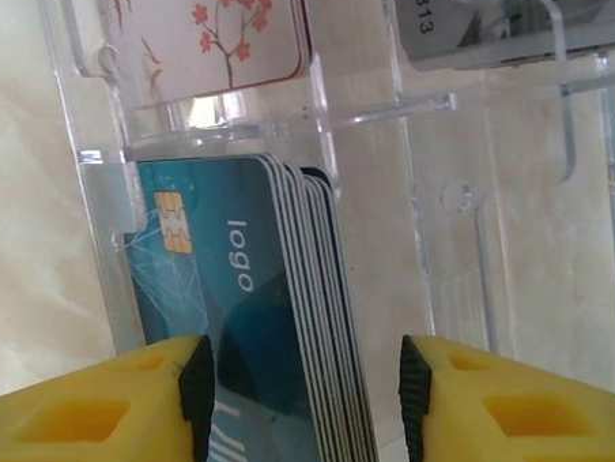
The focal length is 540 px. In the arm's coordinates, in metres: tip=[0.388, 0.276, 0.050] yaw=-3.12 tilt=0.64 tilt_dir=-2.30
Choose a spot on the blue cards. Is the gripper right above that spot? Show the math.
Blue cards: pixel (266, 292)
Going straight down, the gripper lands at: (308, 362)
Offset right in the picture ≈ -0.012 m
Offset up in the picture ≈ 0.016 m
Picture right, in the arm's axes = (cos(yaw), sin(yaw)) = (cos(-3.12), sin(-3.12)) = (-1.000, -0.022)
Picture up, in the arm's axes = (-sin(yaw), cos(yaw)) = (0.022, -1.000)
Move = offset right × picture right + offset up × picture up = -0.012 × (-1.000, -0.022) + 0.016 × (0.022, -1.000) = (0.012, -0.016) m
New position = tip + move = (0.388, 0.276) + (0.012, -0.016) = (0.400, 0.260) m
Distance to move = √(0.012² + (-0.016)²) = 0.02000 m
Lined up (within 0.02 m)? 0.02000 ≥ 0.02, so no
